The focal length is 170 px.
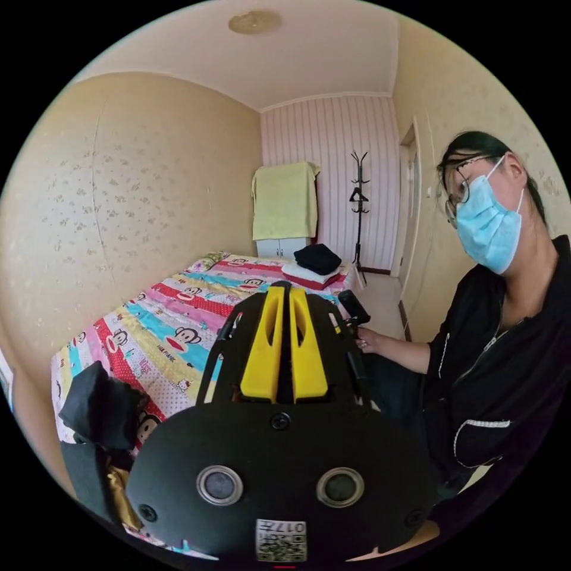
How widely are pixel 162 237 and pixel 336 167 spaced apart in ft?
7.414

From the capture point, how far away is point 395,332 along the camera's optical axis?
1.501 metres

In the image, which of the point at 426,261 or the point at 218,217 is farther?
the point at 218,217

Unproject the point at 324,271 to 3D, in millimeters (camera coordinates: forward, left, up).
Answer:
(1030, -230, 124)

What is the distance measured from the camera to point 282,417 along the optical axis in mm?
49

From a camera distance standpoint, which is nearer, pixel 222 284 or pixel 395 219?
pixel 222 284

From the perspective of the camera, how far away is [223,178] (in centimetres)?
164.2

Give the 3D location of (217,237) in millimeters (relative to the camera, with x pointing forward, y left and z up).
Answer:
(1795, 814, 622)

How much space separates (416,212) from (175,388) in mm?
2298

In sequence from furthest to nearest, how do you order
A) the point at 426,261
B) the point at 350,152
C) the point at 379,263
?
the point at 379,263 > the point at 350,152 > the point at 426,261

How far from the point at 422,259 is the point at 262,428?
5.650 feet

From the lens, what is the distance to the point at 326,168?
1930 millimetres

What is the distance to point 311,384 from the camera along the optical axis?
63 millimetres

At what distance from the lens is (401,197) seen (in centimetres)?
171.9

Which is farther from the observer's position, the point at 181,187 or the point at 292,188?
the point at 292,188

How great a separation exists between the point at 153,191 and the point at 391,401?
2048mm

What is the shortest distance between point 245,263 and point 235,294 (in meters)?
0.539

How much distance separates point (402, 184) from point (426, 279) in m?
1.444

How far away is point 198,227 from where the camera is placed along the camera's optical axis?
60.50 inches

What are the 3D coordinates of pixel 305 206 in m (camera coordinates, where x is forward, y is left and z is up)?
(2.011, -0.231, 1.102)

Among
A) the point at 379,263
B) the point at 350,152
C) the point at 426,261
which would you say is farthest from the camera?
the point at 379,263

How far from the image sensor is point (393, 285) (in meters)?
2.285

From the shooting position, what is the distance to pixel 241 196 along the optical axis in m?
1.973
